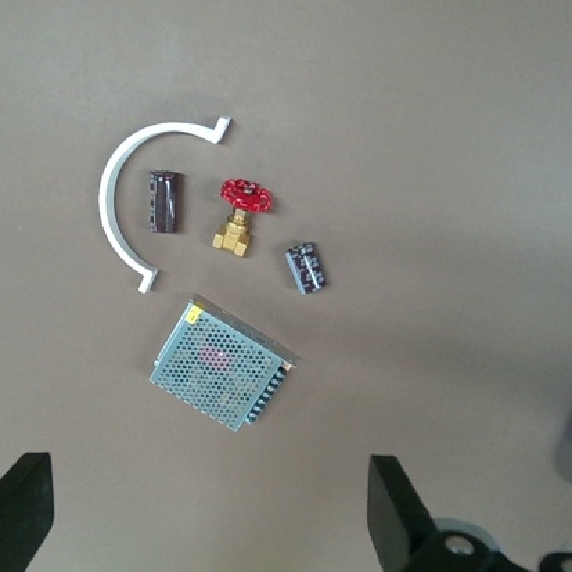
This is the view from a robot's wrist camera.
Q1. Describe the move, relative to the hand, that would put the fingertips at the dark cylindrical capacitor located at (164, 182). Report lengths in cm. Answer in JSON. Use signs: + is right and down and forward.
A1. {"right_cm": -7.0, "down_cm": -12.8, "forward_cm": 38.6}

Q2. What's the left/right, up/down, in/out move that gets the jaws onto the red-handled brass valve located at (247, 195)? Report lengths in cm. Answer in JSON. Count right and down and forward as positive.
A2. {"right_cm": 1.3, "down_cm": -11.3, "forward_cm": 36.6}

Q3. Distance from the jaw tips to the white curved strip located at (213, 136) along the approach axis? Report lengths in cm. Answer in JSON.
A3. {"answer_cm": 37.7}

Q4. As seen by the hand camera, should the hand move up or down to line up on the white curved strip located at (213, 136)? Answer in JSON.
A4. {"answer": "up"}

